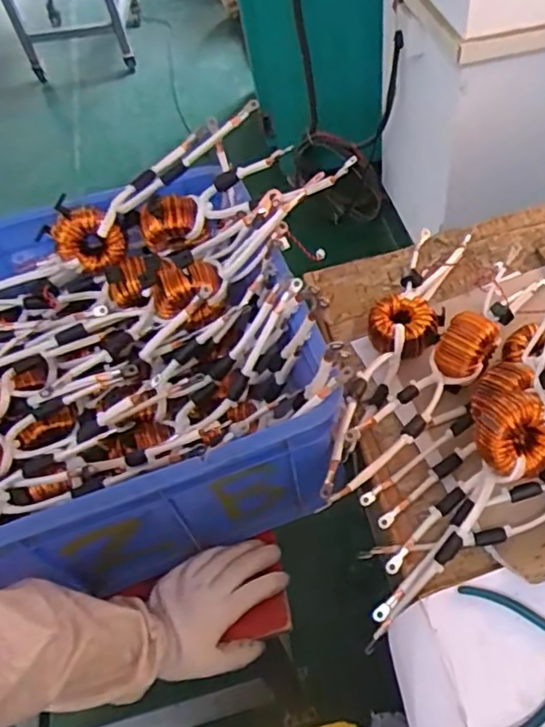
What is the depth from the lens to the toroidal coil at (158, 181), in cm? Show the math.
Edge pixels: (61, 261), (250, 100)
Actual span parallel to the image plane ≈ 29.8 cm
Span in pixels = sqrt((250 - 61)^2 + (261 - 100)^2) = 248 px
Focal length ≈ 590 px
Depth = focal length * actual span / span in pixels = 590 * 29.8 / 248 = 70.9 cm
